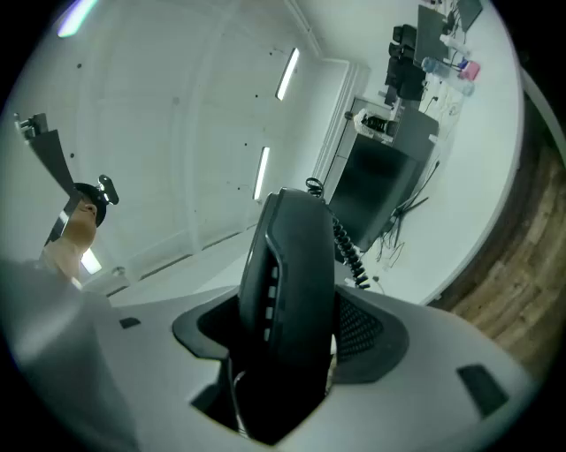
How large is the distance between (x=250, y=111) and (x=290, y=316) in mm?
3243

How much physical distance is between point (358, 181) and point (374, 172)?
0.296ft

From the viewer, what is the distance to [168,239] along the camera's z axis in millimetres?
2012

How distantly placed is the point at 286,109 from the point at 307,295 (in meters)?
4.009

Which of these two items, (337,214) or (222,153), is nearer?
(337,214)

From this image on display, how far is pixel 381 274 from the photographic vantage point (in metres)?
0.702

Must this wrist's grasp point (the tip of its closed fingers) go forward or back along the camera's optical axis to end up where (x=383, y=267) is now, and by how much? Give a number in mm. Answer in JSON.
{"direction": "forward", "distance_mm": 608}

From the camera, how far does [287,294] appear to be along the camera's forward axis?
8.0 centimetres

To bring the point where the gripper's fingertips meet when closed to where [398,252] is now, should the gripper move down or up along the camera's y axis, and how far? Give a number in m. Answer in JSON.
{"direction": "down", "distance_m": 0.119}

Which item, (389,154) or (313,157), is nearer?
(389,154)

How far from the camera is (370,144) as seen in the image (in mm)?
517

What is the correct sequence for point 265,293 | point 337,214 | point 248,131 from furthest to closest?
point 248,131
point 337,214
point 265,293

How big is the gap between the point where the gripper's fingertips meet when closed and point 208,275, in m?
2.932

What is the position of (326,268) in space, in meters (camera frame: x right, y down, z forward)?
(0.031, 0.034, 0.093)

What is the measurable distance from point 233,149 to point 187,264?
8.673 feet

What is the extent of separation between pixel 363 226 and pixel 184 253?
3241 millimetres

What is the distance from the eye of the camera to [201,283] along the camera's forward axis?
2174 mm

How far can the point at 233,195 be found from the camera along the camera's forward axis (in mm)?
3051

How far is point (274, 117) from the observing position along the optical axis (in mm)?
2729

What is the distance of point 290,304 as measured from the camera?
7.7 centimetres

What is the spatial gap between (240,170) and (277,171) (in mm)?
1297

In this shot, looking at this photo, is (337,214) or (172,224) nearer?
(337,214)

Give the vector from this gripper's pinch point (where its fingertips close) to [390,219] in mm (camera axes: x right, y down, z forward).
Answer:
(570, -72, 501)

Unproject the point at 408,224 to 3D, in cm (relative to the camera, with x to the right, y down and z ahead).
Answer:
(70.4, 1.0, 60.6)

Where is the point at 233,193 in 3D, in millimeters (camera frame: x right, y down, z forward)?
(-1227, -696, 3022)

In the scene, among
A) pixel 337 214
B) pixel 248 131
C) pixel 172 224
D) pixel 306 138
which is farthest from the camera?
pixel 306 138

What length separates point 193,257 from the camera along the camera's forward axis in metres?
2.659
